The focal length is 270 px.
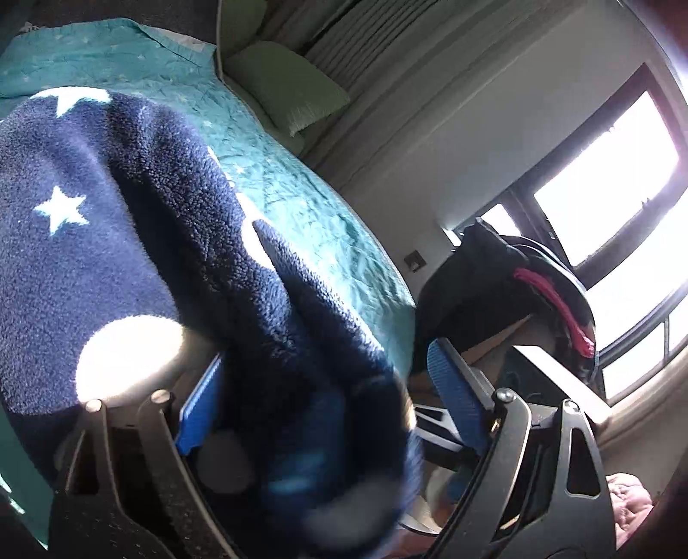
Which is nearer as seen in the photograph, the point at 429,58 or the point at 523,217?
the point at 429,58

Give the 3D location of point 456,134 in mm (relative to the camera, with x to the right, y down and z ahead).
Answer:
(557, -656, 1013)

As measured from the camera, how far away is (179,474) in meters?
0.042

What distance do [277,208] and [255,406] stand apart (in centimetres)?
29.9

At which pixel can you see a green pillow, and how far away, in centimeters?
(293, 86), 79.6 centimeters

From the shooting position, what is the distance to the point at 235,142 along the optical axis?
0.394m

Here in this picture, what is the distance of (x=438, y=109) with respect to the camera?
0.952 meters

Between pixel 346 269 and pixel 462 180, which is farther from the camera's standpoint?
pixel 462 180

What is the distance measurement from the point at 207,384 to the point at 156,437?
0.028 meters

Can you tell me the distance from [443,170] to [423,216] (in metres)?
0.263

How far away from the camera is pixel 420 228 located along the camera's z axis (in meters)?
1.327

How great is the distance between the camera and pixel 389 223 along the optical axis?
1374mm

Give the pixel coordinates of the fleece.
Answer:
[108, 258]

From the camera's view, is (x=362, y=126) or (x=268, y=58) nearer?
(x=268, y=58)

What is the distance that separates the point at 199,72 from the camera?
0.540 meters

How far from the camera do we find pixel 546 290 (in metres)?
0.426

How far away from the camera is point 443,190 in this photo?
46.68 inches

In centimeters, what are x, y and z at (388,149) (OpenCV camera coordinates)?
(25.6, -60.5, 115.2)

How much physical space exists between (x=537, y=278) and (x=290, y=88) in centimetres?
97.7
